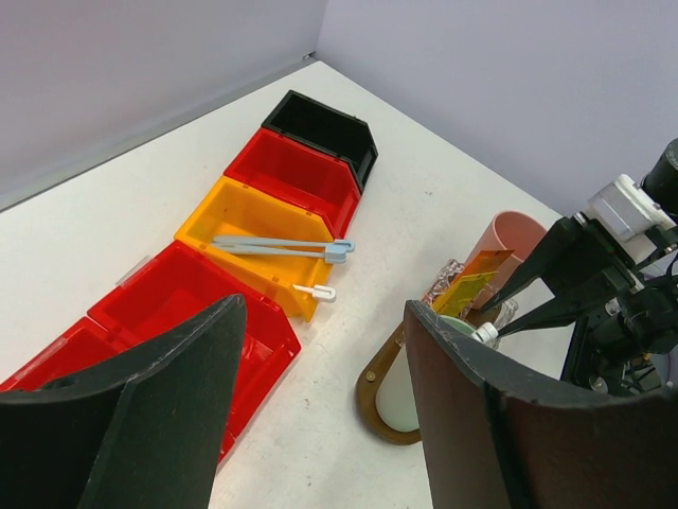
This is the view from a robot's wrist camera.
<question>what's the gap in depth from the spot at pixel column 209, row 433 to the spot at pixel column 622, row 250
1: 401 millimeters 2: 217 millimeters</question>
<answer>2</answer>
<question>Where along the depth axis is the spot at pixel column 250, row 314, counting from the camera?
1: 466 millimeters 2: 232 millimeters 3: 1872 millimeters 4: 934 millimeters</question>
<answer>1</answer>
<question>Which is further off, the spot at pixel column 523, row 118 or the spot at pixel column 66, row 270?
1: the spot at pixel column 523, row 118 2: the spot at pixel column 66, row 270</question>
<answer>1</answer>
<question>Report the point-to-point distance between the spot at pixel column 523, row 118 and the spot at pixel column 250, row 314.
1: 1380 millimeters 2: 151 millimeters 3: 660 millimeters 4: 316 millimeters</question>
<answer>3</answer>
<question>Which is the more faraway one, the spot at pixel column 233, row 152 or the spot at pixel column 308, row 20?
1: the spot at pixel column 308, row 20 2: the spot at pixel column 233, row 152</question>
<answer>1</answer>
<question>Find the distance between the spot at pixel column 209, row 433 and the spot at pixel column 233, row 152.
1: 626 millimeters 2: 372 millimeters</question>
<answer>1</answer>
